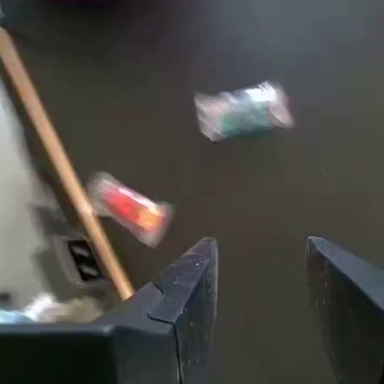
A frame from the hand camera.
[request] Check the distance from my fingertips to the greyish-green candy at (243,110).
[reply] 0.227 m
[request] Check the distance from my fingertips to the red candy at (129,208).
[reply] 0.233 m
